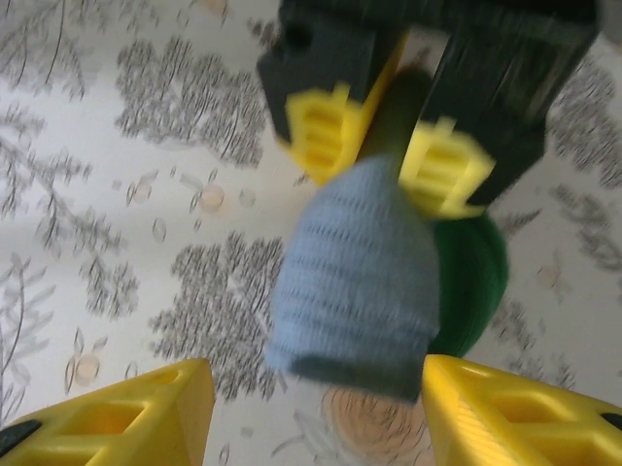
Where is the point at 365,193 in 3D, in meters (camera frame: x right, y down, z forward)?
(0.015, -0.011, 0.107)

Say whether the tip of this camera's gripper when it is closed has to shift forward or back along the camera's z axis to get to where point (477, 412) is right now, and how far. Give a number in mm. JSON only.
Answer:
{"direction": "back", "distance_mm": 28}

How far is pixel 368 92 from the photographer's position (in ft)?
0.281

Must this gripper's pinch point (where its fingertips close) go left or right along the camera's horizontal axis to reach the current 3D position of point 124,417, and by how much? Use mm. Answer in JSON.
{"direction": "left", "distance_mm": 37}

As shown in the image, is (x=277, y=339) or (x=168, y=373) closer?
(x=168, y=373)

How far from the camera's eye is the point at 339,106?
87mm

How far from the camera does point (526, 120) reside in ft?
0.226

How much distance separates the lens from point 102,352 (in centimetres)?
12.6

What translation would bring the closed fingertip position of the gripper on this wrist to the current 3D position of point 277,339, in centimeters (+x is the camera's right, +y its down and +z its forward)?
(-1.2, -0.5, 1.6)

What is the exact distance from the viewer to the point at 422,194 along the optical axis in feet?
0.356

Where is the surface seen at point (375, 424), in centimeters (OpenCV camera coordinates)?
(2.2, 6.8, 13.3)

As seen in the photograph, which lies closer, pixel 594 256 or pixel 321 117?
pixel 321 117

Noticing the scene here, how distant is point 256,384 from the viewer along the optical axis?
0.429 ft

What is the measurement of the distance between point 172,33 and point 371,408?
17.6 centimetres

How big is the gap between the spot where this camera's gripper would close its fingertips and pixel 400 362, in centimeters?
2.4

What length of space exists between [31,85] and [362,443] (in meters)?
0.185

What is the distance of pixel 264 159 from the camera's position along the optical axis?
156 millimetres

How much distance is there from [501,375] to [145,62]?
0.563ft

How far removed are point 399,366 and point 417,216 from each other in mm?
44

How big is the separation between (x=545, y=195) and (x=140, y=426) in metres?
0.184

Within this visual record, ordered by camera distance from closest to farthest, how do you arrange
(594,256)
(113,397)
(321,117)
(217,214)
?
1. (113,397)
2. (321,117)
3. (217,214)
4. (594,256)

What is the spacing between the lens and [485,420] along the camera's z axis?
2.47 inches

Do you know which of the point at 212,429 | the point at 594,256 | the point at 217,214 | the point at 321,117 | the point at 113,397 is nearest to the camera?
the point at 113,397

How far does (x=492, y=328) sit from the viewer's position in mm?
151

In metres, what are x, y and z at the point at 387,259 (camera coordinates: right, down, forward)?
(0.020, 0.007, 0.104)

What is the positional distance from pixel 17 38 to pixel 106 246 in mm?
98

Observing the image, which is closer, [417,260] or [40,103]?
[417,260]
